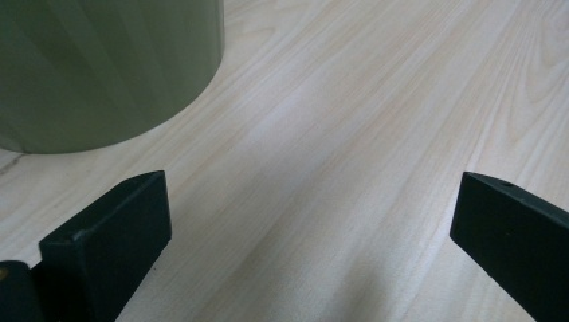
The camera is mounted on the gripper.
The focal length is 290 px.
<question>I'm trying to tell which is farther from the camera, the spot at (409,303) or the spot at (568,176). Use a full sentence.</question>
<answer>Of the spot at (409,303) and the spot at (568,176), the one sitting further away is the spot at (568,176).</answer>
<question>Give me the range from the camera to the spot at (94,179). Use a full sentence.</question>
<answer>The spot at (94,179) has a depth from the camera of 5.6 inches.</answer>
<question>Need to know if the spot at (285,303) is further from the camera than the spot at (358,32). Answer yes or no.</question>
<answer>No.</answer>
<question>How far is the spot at (364,302) from where the picture was taken? Use a full sentence.</question>
<answer>The spot at (364,302) sits 4.7 inches from the camera.</answer>
<question>What is the direct line distance between the spot at (409,303) and the spot at (94,179)? Use a full sentence.</question>
<answer>Between the spot at (409,303) and the spot at (94,179), the distance is 6.1 inches.</answer>
<question>Where along the depth axis is the spot at (375,213), counting from the camera? Use a full sentence.</question>
<answer>Measured from the camera, the spot at (375,213) is 5.5 inches away.</answer>
